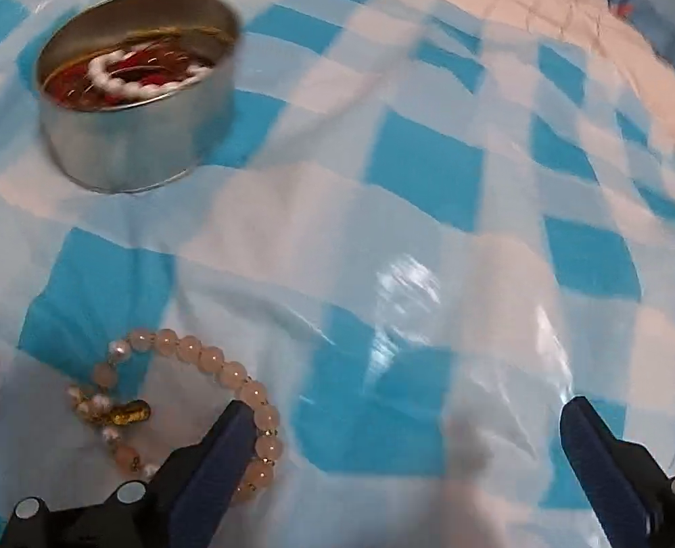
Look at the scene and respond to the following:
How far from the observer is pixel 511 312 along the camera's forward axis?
16.1 centimetres

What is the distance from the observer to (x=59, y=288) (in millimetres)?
129

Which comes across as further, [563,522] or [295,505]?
[563,522]

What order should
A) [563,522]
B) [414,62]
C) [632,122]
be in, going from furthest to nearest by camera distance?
[632,122] → [414,62] → [563,522]

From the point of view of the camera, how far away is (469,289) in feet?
0.53

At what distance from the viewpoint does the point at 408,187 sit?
0.571 ft

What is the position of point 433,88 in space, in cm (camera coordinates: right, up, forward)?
(5.0, 10.5, 21.1)

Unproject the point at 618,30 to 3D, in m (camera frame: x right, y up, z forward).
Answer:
(0.518, 0.496, 0.569)

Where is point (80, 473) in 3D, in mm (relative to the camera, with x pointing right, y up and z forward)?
(-79, -56, 95)

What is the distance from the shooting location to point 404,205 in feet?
0.56

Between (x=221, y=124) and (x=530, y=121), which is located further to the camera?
(x=530, y=121)

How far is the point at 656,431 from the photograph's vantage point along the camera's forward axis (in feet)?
0.52

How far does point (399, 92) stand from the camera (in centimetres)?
20.0

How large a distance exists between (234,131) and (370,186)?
0.07m

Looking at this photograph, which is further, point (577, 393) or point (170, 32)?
point (170, 32)

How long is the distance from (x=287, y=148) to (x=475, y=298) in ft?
0.34

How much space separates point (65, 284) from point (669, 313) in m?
0.30

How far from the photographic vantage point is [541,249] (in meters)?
0.18

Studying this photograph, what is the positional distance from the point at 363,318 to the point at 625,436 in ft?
0.47

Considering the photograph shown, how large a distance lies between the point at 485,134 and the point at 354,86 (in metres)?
0.08

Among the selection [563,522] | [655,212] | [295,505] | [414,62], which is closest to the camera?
[295,505]

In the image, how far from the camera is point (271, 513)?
0.338 feet
